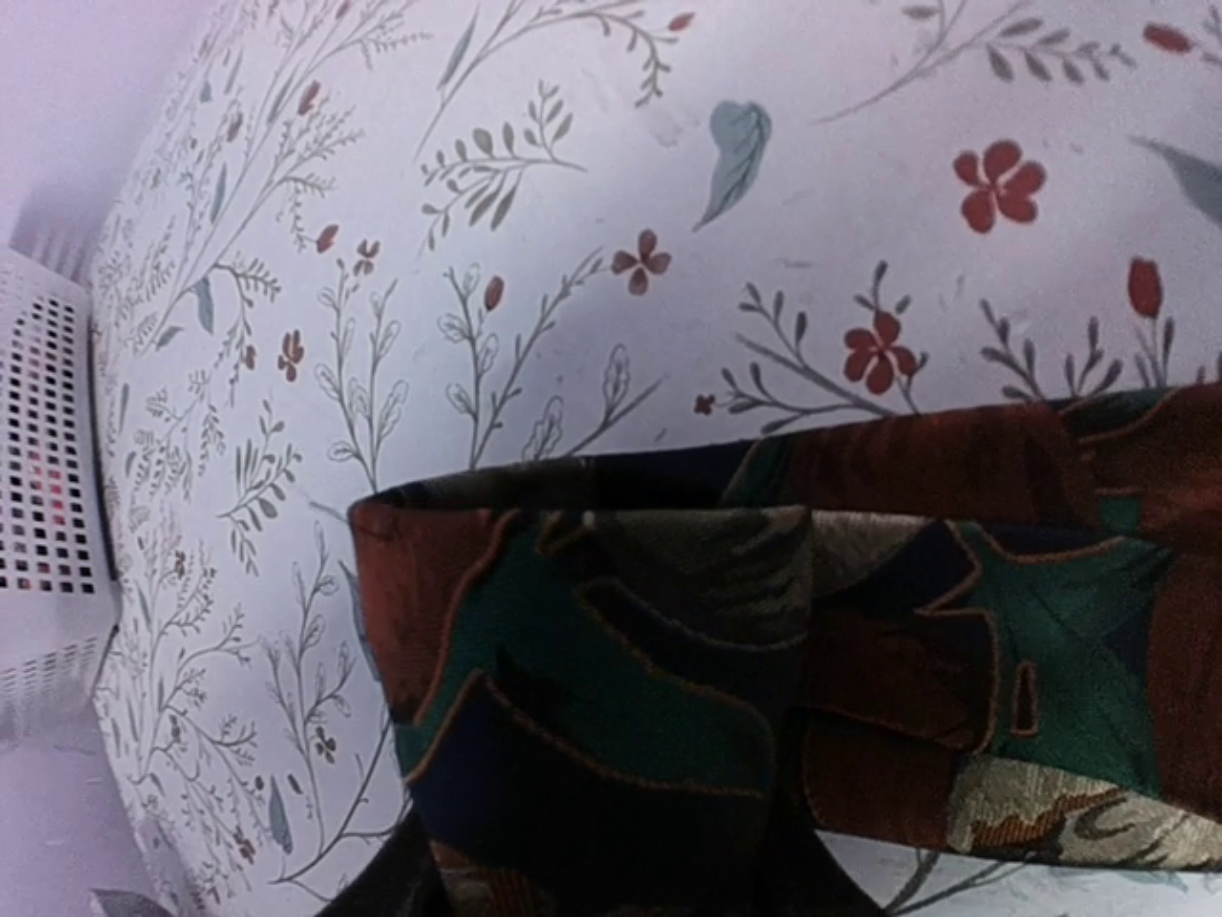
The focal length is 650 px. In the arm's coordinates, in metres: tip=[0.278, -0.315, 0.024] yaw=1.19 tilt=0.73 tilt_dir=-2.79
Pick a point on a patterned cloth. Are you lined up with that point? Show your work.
Patterned cloth: at (930, 631)
Where the gripper would land if lowered straight down: (675, 732)
Error right in the picture ~ 0.045 m
Error up in the picture ~ 0.024 m
Picture right, in the arm's axes = (cos(yaw), sin(yaw)) = (cos(1.19), sin(1.19)) = (0.372, 0.928)
Picture up, in the arm's axes = (-sin(yaw), cos(yaw)) = (-0.928, 0.372)
Move = error right * picture right + error up * picture up = 0.045 * (0.372, 0.928) + 0.024 * (-0.928, 0.372) = (-0.006, 0.051) m
Target = tip + move = (0.278, -0.315) + (-0.006, 0.051) = (0.272, -0.264) m
Distance to move = sqrt((-0.006)**2 + 0.051**2) = 0.051 m
Lined up (within 0.02 m)? 0.051 >= 0.02, so no
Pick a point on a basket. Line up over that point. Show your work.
Basket: at (58, 591)
Where the gripper would land if lowered straight down: (675, 732)
Error right in the picture ~ -0.338 m
Error up in the picture ~ -0.011 m (as if seen from straight overhead; perspective puts the point's pixel above the landing spot)
Picture right, in the arm's axes = (cos(yaw), sin(yaw)) = (cos(1.19), sin(1.19)) = (0.372, 0.928)
Picture up, in the arm's axes = (-sin(yaw), cos(yaw)) = (-0.928, 0.372)
Move = error right * picture right + error up * picture up = -0.338 * (0.372, 0.928) + (-0.011) * (-0.928, 0.372) = (-0.116, -0.318) m
Target = tip + move = (0.278, -0.315) + (-0.116, -0.318) = (0.162, -0.633) m
Distance to move = sqrt((-0.116)**2 + (-0.318)**2) = 0.338 m
Lined up before the move (within 0.02 m)? 0.338 >= 0.02, so no
